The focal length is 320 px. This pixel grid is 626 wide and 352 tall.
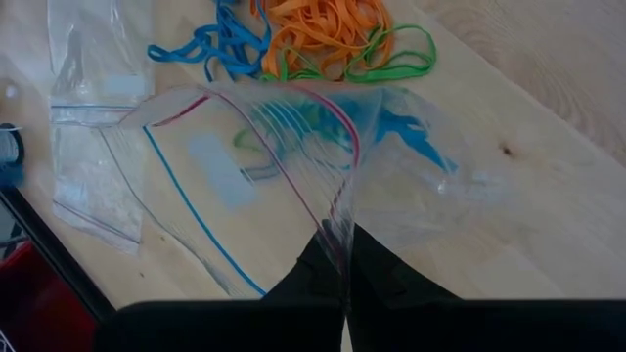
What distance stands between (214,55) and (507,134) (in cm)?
26.1

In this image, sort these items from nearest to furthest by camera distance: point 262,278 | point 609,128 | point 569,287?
1. point 609,128
2. point 569,287
3. point 262,278

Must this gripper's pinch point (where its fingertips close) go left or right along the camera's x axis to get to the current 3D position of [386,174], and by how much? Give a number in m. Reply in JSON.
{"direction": "right", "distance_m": 0.049}

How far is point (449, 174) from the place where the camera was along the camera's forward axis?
245 millimetres

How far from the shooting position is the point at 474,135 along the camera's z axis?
23.3cm

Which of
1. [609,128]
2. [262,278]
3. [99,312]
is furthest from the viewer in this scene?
[99,312]

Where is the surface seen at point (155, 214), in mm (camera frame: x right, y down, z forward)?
(-192, 43, 378)

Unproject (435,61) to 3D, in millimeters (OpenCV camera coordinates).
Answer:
(90, -88, 235)

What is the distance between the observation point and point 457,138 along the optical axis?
0.24 metres

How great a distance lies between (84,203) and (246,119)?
0.29 meters

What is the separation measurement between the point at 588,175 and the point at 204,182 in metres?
0.33

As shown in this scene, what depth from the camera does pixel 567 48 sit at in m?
0.20

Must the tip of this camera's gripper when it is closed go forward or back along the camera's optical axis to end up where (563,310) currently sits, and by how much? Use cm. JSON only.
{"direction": "back", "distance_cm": 7.4}

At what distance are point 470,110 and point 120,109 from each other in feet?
1.22

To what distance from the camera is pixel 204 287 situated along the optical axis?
368 mm

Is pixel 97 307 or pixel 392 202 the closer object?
pixel 392 202

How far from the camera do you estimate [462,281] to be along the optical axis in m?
0.26

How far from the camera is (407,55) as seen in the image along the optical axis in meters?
0.24

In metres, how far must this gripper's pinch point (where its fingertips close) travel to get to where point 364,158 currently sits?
0.16

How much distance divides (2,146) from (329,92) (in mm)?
496

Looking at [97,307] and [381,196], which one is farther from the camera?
[97,307]

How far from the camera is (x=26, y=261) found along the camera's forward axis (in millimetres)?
1176

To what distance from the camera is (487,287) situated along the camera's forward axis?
249 mm

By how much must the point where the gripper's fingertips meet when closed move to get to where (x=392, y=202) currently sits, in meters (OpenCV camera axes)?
(0.054, 0.001, 0.154)

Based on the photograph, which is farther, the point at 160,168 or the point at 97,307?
the point at 97,307

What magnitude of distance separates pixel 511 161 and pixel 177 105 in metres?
0.32

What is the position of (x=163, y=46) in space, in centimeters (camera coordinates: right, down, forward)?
(-15.9, -13.9, 33.0)
